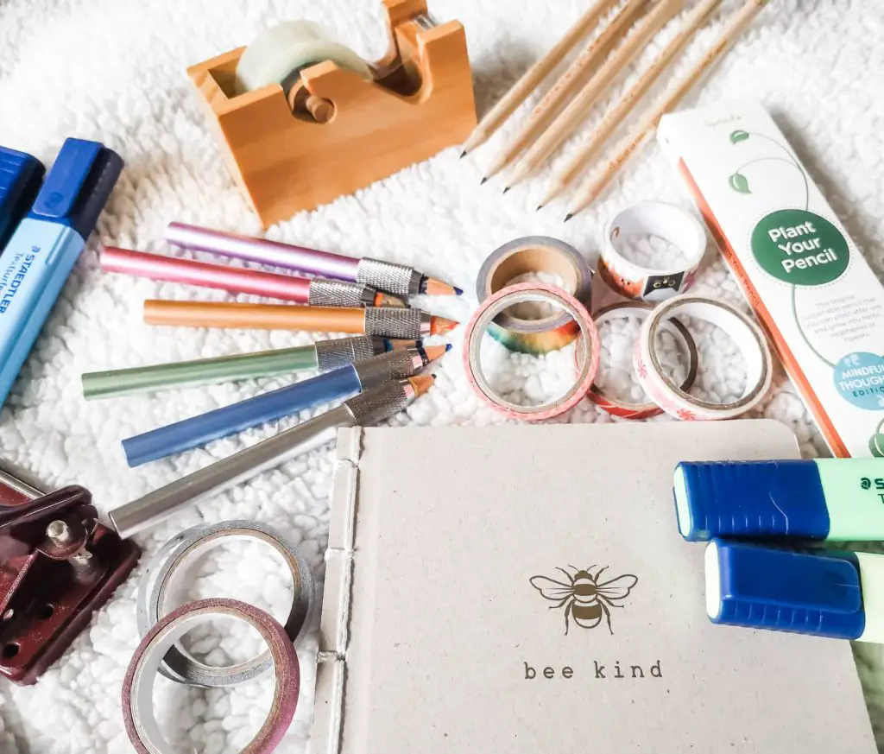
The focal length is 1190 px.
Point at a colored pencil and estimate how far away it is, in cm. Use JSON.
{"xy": [236, 367], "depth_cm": 42.3}
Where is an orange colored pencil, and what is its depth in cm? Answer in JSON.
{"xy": [298, 317], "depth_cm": 43.3}
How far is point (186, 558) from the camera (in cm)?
38.6
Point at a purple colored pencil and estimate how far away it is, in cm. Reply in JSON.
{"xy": [309, 260], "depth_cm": 44.5}
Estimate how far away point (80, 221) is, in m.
0.453
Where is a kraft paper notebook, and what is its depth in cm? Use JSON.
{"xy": [501, 602], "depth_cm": 36.8}
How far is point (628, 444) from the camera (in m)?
0.391
